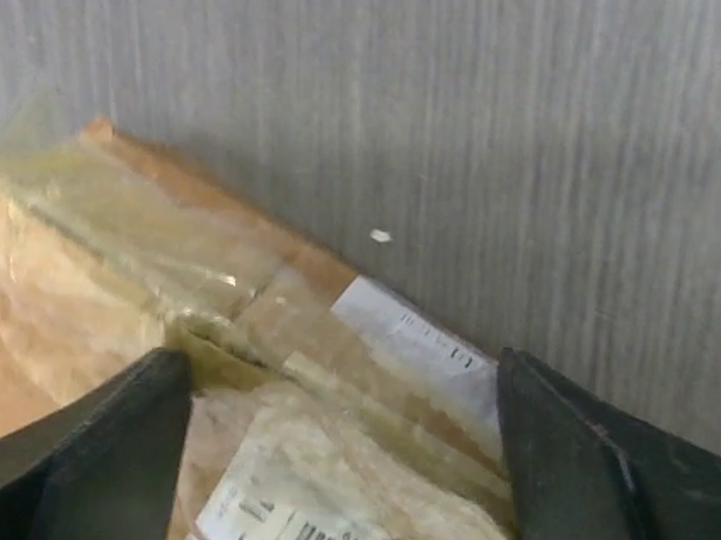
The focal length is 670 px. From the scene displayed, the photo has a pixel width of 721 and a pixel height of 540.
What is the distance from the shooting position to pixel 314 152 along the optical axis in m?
0.195

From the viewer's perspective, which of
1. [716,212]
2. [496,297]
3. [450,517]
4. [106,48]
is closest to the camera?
[450,517]

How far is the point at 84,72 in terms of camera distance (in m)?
0.216

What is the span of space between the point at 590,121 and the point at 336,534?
0.380 ft

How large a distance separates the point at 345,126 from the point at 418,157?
0.075 ft

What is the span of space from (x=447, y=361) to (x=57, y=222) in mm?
91

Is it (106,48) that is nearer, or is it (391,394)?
(391,394)

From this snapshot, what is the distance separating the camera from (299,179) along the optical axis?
0.653 feet

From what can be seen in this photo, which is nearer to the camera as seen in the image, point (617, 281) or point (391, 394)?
point (391, 394)

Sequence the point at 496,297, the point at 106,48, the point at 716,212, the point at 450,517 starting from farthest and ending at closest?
the point at 106,48 → the point at 496,297 → the point at 716,212 → the point at 450,517

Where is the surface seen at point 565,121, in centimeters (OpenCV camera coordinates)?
(5.2, -3.7, 17.0)

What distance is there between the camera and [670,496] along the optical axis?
0.238ft

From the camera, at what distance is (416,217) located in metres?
0.190

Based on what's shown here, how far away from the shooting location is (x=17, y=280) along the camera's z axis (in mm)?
150

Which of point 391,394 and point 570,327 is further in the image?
point 570,327

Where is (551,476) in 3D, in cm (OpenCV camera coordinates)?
(3.3, 3.6, 11.5)

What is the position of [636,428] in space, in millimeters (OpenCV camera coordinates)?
(40, 23, 96)

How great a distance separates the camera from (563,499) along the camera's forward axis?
108mm

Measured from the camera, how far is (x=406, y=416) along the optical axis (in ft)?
0.455

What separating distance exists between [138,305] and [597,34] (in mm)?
124

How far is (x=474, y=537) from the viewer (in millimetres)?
133

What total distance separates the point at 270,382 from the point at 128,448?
36mm

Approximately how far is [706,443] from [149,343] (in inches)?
5.72
